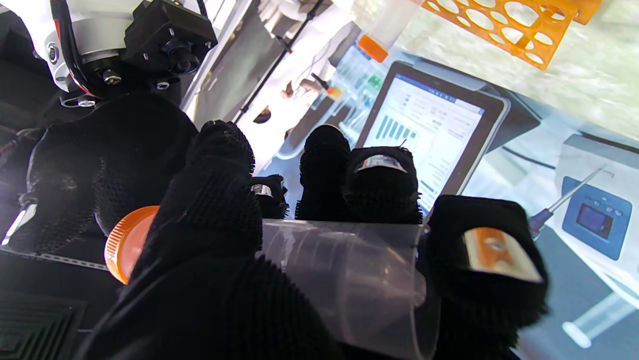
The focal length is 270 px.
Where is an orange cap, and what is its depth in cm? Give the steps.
Pixel: (367, 44)
Edges: (360, 38), (384, 58)
Size in the image = sqrt((384 - 360)^2 + (58 - 38)^2) = 31 px
Physical size: about 3.2 cm
Depth = focal length * physical size / size in the image = 270 * 3.2 / 31 = 27.9 cm
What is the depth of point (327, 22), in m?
1.249
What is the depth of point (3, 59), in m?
2.374
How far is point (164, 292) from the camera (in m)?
0.052
